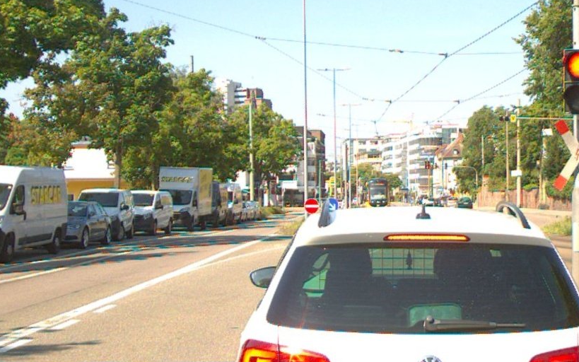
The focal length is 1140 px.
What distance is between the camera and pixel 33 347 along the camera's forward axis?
39.1 ft

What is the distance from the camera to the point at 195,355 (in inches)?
438

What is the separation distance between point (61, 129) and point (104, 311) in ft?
106

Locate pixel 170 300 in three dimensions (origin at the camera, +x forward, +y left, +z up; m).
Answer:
(17.23, 1.76, -1.69)

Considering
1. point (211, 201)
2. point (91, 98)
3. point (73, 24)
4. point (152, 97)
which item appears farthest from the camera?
point (211, 201)

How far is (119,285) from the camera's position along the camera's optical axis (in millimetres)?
20330

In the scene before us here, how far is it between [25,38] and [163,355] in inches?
1044

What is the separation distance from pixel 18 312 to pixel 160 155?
166 ft

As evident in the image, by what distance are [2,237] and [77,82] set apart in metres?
17.1

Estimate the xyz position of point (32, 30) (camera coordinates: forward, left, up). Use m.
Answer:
(33.91, 7.36, 4.14)

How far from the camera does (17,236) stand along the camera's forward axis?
31.5 m

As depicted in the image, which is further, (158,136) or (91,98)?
(158,136)

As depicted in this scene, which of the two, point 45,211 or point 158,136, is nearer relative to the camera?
point 45,211

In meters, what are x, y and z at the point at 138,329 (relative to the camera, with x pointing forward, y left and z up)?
(13.32, 1.71, -1.63)

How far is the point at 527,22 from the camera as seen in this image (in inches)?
2316

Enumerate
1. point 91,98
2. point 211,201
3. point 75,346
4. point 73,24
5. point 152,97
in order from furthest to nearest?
point 211,201 → point 152,97 → point 91,98 → point 73,24 → point 75,346

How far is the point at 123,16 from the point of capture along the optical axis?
56805 mm

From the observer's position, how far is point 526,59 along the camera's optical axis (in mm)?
59945

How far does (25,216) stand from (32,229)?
753 mm

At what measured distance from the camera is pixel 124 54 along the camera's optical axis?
185 feet

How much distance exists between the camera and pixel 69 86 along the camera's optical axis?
47473 mm

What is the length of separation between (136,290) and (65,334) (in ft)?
19.4

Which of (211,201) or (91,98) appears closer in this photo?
(91,98)
